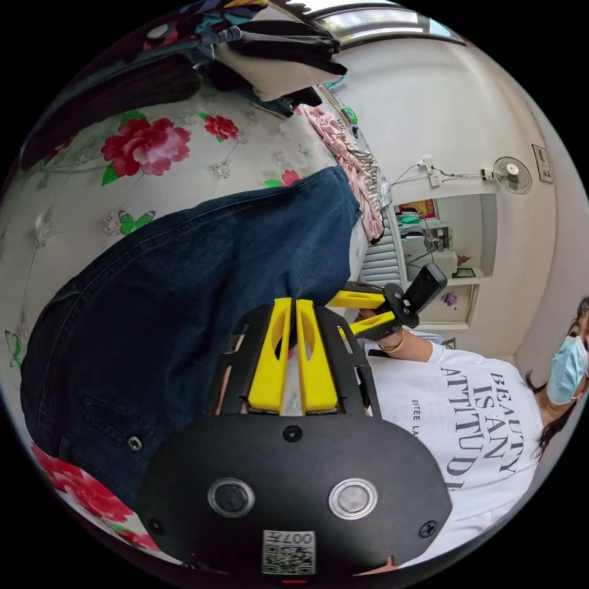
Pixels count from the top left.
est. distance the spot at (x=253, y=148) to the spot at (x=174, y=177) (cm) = 20
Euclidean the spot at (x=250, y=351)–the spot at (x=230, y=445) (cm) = 4
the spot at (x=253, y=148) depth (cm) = 28
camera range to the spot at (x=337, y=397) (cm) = 6
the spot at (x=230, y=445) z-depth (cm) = 4
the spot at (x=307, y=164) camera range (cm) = 43
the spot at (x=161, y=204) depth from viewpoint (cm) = 16
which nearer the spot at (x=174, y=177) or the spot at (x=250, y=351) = spot at (x=250, y=351)
